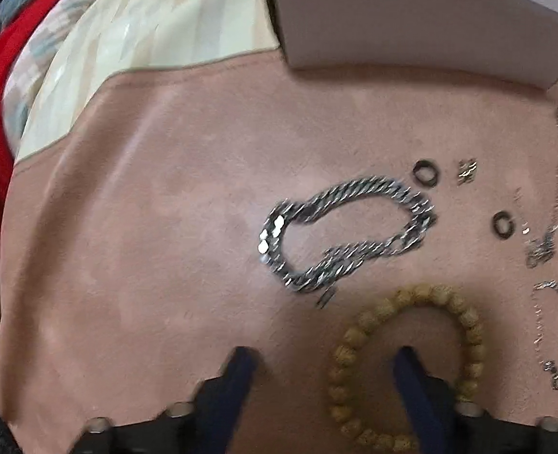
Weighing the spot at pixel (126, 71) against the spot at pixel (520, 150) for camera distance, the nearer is the spot at pixel (520, 150).
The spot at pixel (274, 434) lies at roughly 4.3 inches from the camera.
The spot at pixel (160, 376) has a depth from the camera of 4.9 inches.
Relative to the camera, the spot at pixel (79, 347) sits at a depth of 5.4 inches.
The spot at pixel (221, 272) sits 5.1 inches from the camera.
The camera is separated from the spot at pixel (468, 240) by 4.5 inches.
